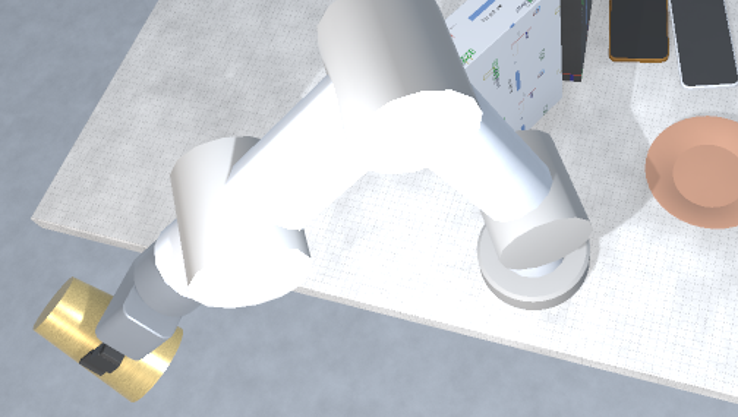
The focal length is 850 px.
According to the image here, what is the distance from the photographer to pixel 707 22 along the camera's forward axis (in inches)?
41.42

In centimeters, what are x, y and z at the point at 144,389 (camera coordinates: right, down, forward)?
(-20.7, 16.8, 82.9)

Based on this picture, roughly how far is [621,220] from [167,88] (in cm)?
63.8

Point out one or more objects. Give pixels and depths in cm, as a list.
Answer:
- plate (712, 171): 96.3 cm

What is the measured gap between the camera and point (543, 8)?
0.879 metres

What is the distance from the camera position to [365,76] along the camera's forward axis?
0.572 m

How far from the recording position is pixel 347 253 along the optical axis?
102.3cm

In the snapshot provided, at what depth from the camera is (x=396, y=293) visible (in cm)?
98.6

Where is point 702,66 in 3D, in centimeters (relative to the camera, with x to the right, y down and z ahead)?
(41.8, -17.8, 102.5)

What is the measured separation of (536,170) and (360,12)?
0.826 feet

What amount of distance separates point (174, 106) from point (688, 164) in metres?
0.677

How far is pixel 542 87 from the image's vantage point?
3.269 ft

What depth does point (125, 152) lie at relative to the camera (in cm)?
116.0

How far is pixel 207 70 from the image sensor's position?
47.10 inches
